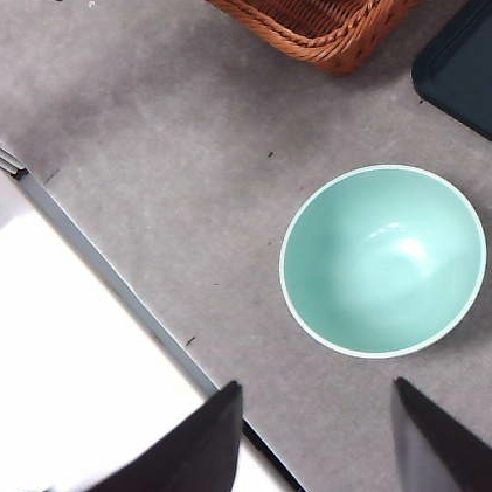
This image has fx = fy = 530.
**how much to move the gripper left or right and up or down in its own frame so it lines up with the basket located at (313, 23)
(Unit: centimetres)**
Left: 0.1 cm and up: 10.5 cm

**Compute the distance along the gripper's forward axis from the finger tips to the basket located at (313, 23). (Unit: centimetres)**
About 38.5 cm

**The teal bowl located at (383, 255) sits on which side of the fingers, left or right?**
Right

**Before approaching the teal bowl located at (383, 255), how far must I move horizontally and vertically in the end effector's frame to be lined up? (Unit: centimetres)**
Right: 4.7 cm and down: 4.9 cm

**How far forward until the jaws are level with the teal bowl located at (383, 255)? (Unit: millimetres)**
About 236 mm

